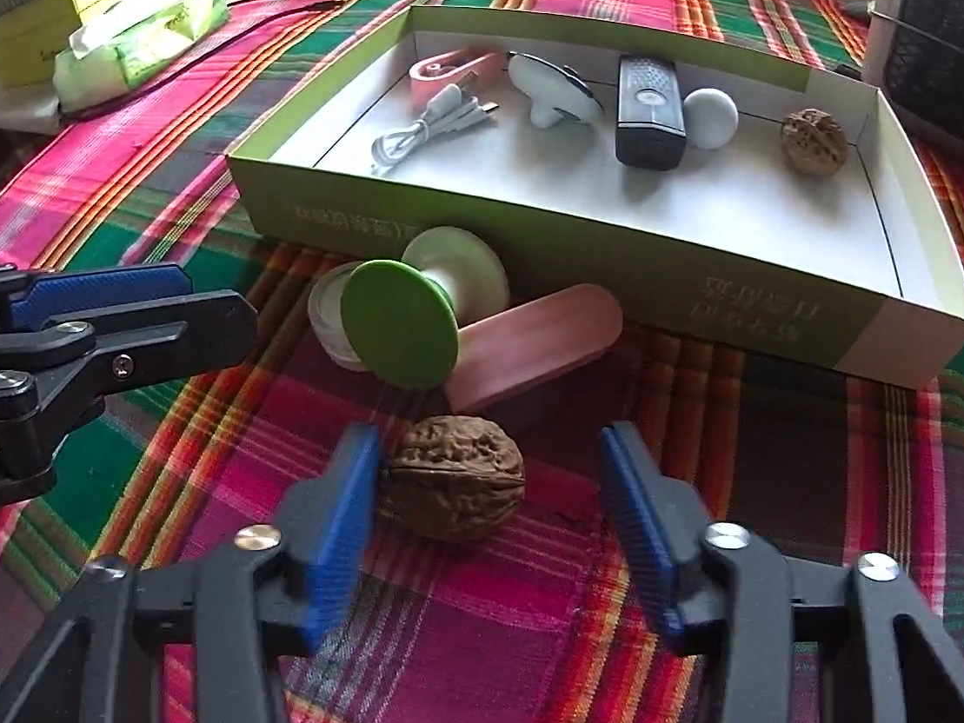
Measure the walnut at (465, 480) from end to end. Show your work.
Real span ≈ 2.9 cm
Edge pixels: (388, 461), (522, 495)
Apparent span = √((522 − 388)² + (495 − 461)²) = 138 px
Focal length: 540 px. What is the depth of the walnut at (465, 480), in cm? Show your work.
Distance from the camera = focal length × real span ÷ apparent span = 540 × 2.9 ÷ 138 = 11.3 cm
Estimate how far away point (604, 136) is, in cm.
21.2
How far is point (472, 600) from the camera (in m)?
0.106
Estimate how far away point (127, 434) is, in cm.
13.5
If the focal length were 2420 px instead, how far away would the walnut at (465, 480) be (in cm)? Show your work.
Distance from the camera = focal length × real span ÷ apparent span = 2420 × 2.9 ÷ 138 = 50.9 cm
